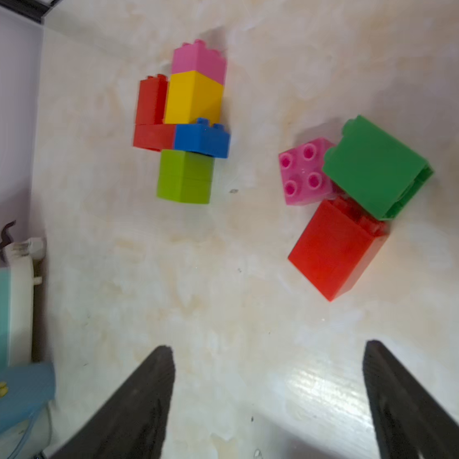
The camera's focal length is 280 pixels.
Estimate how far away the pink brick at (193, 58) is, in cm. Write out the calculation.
Actual size: about 4.2 cm
Edges: (173, 54), (226, 65)
Size in pixels = sqrt((226 - 173)^2 + (65 - 54)^2) = 54 px
Distance = focal length * actual size / size in pixels = 280 * 4.2 / 54 = 21.8 cm
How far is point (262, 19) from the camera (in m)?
0.215
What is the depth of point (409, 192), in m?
0.138
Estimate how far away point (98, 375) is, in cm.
34.5
